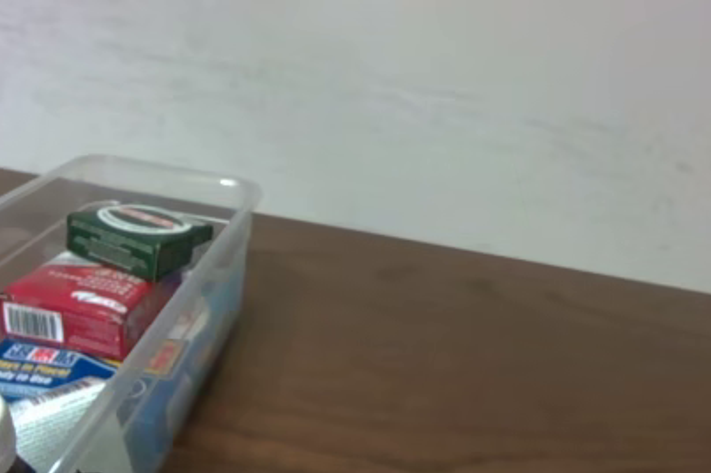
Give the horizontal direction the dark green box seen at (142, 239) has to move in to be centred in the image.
right
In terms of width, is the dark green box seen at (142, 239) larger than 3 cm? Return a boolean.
true
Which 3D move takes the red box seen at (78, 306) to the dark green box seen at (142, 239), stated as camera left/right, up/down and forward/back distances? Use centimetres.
2.2 cm right, 3.9 cm up, 2.7 cm forward
